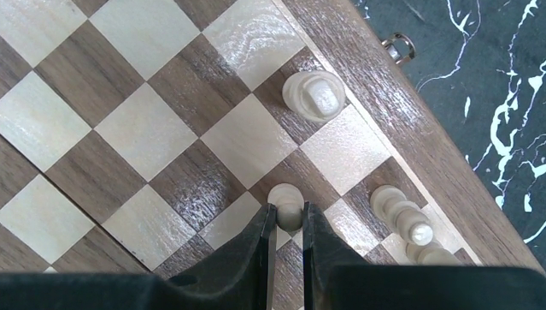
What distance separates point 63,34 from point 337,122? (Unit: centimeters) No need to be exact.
11 cm.
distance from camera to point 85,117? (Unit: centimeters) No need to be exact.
16 cm.
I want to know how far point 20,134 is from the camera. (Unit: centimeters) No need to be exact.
16 cm.
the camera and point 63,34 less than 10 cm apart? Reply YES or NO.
NO.
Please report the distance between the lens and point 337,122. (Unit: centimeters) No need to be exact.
16 cm.
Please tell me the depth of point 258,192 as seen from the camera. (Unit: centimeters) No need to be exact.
17 cm.
